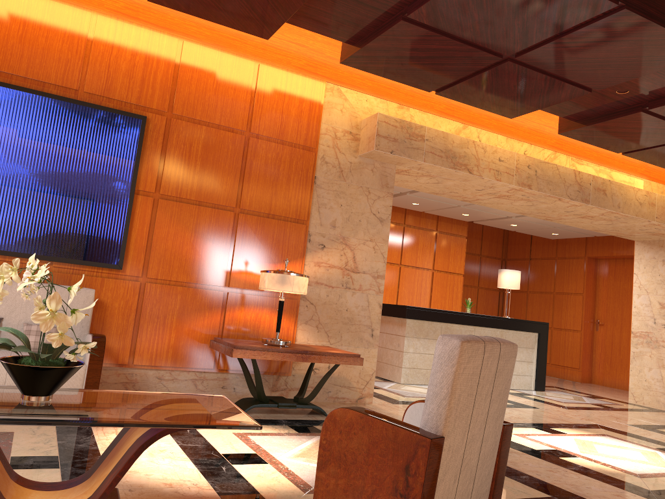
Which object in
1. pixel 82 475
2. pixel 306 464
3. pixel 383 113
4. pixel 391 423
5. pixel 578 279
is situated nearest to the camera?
pixel 391 423

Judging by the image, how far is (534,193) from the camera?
7434mm

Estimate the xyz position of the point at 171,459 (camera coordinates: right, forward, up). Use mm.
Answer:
(-975, 3489, -1409)

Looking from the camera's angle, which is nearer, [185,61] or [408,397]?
[185,61]

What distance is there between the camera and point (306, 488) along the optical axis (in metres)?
3.22

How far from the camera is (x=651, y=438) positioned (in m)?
6.17

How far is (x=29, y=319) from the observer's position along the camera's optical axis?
4.63 metres

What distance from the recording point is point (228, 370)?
568cm

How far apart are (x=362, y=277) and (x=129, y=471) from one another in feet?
12.1

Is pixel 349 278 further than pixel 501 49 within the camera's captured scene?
Yes

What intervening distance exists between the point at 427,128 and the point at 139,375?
401 cm

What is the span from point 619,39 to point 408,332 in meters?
5.25

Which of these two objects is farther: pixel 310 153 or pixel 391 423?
pixel 310 153

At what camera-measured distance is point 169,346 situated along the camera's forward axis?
542 cm

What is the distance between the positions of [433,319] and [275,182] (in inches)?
154

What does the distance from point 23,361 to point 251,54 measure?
435 centimetres

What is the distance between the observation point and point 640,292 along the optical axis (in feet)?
32.3

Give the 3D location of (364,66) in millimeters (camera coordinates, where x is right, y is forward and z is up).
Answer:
(304, 5438, 1510)

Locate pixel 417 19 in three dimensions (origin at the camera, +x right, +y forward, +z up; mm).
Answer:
(662, 4464, 1602)

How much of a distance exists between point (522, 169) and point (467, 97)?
1.75 meters

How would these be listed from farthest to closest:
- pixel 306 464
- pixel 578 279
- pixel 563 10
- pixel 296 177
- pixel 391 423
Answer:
pixel 578 279 → pixel 296 177 → pixel 563 10 → pixel 306 464 → pixel 391 423

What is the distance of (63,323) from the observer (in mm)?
2170

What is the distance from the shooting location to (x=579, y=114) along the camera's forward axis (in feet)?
20.6
